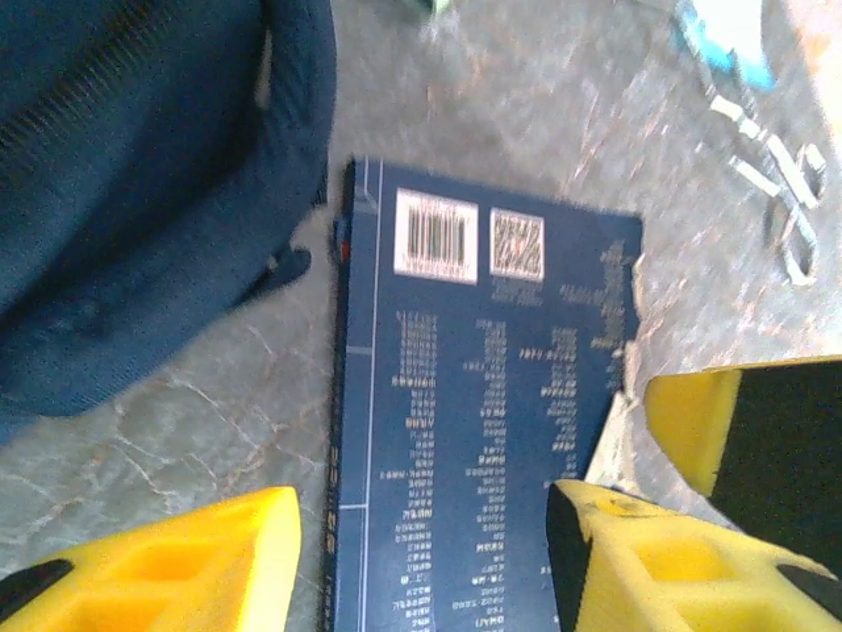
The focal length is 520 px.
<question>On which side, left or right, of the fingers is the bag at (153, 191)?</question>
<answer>left</answer>
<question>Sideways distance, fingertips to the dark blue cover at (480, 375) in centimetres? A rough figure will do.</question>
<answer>2 cm to the right</answer>
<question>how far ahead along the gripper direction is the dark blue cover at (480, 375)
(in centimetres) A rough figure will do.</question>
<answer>9 cm</answer>
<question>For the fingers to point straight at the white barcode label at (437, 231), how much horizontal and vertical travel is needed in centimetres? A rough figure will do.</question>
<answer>1 cm to the right, 2 cm up</answer>
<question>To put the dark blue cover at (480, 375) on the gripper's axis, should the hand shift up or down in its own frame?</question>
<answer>down</answer>
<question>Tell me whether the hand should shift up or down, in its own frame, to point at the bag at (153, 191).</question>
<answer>up</answer>
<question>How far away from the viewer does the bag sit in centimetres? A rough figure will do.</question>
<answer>10 cm</answer>
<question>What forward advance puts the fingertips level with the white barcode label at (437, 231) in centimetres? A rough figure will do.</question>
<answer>11 cm</answer>
